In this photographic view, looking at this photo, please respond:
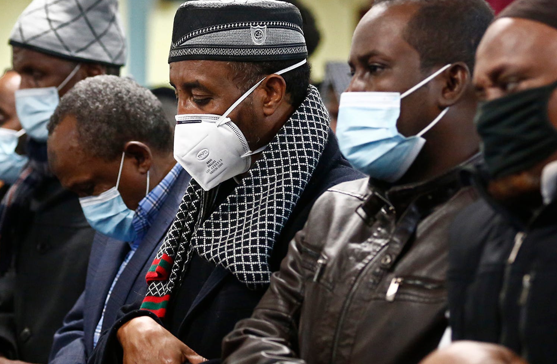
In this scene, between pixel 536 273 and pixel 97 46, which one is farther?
pixel 97 46

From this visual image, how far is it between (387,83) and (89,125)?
1.16m

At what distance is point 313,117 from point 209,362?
0.74m

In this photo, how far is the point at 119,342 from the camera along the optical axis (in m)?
2.70

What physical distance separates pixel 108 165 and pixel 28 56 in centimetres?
100

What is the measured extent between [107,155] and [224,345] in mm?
968

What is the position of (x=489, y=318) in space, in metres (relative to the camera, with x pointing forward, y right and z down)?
(1.75, 0.36, 0.24)

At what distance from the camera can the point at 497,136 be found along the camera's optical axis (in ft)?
5.93

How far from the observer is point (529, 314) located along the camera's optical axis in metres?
1.65

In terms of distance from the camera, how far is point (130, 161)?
3.13 m

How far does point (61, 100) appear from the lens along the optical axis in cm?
323

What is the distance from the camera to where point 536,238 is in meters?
1.71

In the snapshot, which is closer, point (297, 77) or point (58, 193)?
point (297, 77)

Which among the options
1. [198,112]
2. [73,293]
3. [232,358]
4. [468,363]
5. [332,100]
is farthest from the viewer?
[332,100]

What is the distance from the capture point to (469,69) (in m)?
2.30

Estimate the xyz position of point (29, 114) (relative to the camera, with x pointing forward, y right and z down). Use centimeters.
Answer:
(381, -92, -25)

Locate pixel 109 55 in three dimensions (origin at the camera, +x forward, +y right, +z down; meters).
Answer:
(3.97, -0.65, -0.49)

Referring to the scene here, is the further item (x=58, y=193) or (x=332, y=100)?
(x=332, y=100)

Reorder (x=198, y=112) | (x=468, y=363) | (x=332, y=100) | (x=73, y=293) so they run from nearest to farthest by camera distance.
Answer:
(x=468, y=363)
(x=198, y=112)
(x=73, y=293)
(x=332, y=100)

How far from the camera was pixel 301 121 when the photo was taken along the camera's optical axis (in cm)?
275

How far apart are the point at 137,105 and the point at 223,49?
54 centimetres

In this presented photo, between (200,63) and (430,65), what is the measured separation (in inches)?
28.5

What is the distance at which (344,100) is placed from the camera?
233cm
